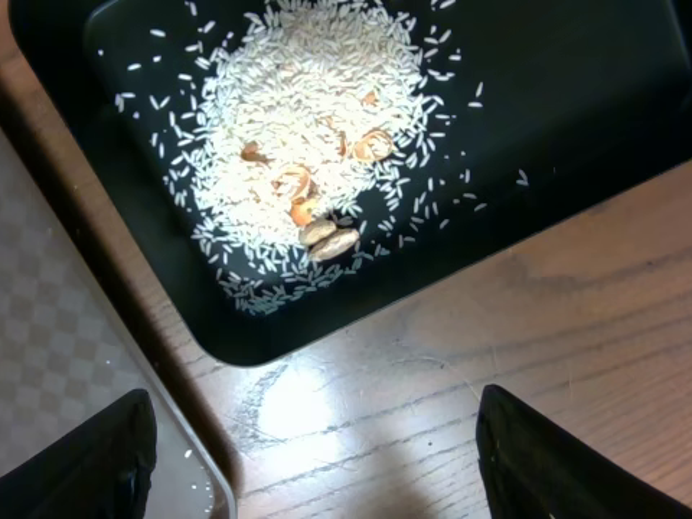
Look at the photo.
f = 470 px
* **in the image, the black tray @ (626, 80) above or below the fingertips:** Above
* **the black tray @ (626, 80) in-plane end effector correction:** Right 0.149 m / up 0.057 m
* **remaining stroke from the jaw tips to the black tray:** 0.162 m
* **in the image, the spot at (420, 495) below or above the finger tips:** Below
